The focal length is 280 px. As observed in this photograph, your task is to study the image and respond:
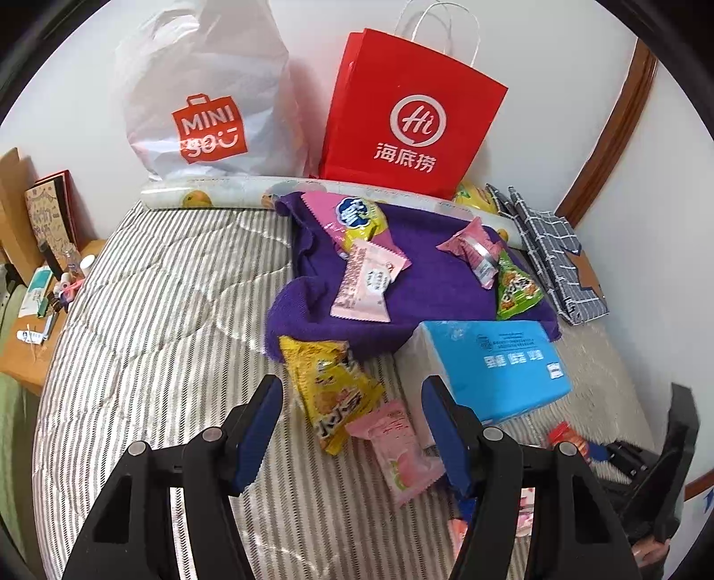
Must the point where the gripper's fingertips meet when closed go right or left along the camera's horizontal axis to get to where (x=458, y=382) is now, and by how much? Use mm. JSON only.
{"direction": "right", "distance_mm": 71}

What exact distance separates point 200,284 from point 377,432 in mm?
207

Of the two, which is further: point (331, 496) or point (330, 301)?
point (330, 301)

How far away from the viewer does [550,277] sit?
392 mm

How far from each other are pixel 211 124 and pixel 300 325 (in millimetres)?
280

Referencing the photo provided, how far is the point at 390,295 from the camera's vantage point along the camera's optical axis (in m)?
0.282

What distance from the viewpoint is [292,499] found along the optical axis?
0.475 ft

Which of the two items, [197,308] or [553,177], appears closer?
[197,308]

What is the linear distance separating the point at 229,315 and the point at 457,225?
13.59 inches

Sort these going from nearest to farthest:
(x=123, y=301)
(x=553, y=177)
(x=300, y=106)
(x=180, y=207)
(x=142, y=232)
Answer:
(x=123, y=301)
(x=142, y=232)
(x=180, y=207)
(x=300, y=106)
(x=553, y=177)

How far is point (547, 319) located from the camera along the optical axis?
0.298 metres

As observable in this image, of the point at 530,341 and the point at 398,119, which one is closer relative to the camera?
the point at 530,341

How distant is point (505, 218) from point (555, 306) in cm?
19.4

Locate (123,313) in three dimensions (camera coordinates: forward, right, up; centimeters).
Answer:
(19.2, -21.4, -0.3)

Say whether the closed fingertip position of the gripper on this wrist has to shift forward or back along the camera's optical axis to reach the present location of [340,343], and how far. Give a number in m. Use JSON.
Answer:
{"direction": "forward", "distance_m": 0.039}

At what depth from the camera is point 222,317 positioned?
0.221m

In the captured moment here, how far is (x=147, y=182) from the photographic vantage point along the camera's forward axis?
0.266 meters

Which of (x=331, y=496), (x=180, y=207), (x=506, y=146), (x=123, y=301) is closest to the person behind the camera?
(x=331, y=496)

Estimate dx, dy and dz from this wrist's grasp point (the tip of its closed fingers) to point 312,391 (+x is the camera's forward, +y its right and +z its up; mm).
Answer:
(35, -24, -16)

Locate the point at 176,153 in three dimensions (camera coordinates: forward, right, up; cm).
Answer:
(25.6, -22.5, 20.1)

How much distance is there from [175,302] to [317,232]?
166 mm

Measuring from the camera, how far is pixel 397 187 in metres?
0.403

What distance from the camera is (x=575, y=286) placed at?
1.346 feet

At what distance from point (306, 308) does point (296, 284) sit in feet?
0.071

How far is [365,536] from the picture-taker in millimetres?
137

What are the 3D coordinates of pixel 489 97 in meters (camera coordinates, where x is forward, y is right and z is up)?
(0.273, 0.202, 0.312)

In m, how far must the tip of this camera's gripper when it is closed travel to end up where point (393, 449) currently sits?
0.067
